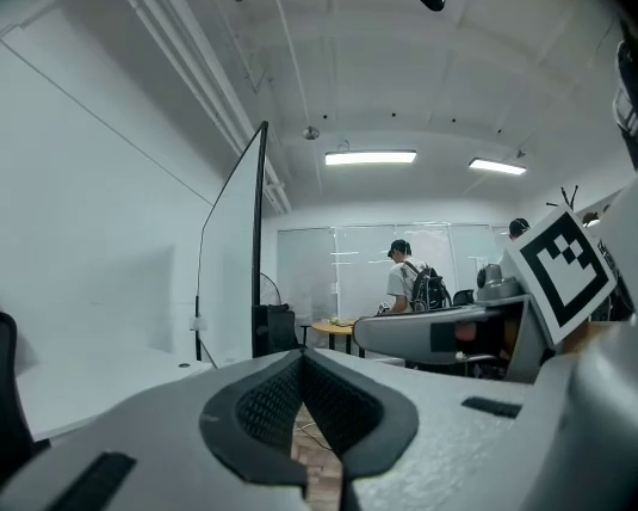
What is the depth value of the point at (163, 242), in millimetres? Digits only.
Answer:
1143
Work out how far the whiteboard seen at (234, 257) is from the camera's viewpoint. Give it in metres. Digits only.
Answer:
0.524
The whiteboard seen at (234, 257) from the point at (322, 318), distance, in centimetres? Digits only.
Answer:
279.1
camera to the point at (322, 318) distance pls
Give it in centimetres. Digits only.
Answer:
306.6
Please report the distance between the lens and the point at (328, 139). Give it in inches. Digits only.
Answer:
104.8
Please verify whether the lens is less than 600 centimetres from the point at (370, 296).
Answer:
Yes
